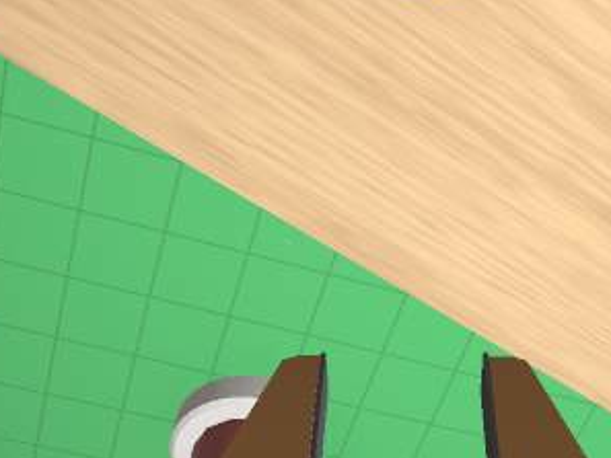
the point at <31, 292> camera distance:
20.8 inches
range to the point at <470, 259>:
19.4 inches
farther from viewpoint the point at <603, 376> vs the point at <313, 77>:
the point at <603, 376>
